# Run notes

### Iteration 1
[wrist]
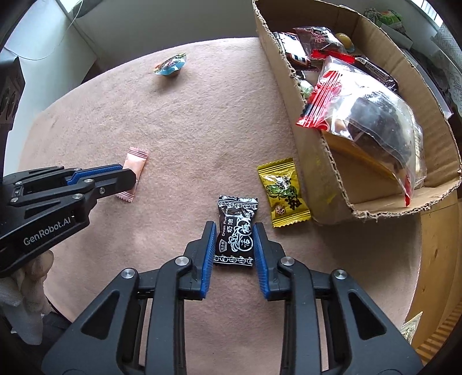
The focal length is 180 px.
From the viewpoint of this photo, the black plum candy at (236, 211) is twelve centimetres away.

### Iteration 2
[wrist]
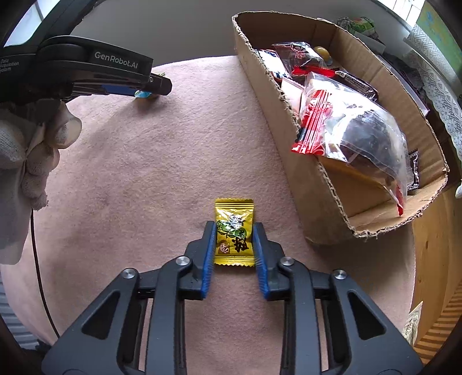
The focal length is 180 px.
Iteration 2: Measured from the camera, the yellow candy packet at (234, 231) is twelve centimetres away.
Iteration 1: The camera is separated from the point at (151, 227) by thirteen centimetres.

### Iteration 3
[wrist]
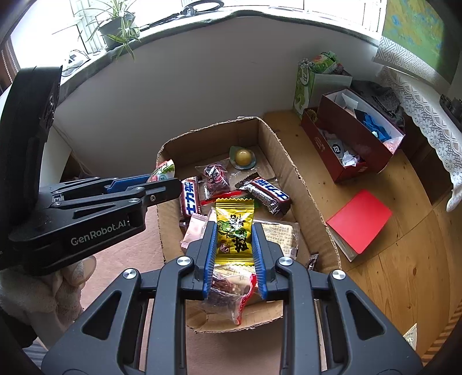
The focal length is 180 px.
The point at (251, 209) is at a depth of twelve centimetres.
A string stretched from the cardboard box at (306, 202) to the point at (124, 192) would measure eighteen centimetres.
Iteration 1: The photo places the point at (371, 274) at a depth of ten centimetres.
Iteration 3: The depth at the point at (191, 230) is twenty-two centimetres.
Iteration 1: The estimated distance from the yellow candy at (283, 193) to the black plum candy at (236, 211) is three centimetres.
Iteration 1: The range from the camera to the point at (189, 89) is sixteen centimetres.
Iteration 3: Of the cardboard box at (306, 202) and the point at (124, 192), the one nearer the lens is the point at (124, 192).
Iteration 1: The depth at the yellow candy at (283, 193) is twelve centimetres.
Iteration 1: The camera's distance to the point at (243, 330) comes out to ten centimetres.
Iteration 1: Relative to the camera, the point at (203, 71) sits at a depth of seventeen centimetres.
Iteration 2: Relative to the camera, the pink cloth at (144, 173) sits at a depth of fourteen centimetres.
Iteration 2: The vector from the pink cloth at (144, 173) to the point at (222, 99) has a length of ten centimetres.
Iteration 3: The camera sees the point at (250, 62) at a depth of fifty-three centimetres.
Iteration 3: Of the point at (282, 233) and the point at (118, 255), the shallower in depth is the point at (282, 233).
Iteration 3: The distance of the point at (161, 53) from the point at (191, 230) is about fifty-five centimetres.
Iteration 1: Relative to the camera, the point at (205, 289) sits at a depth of seven centimetres.
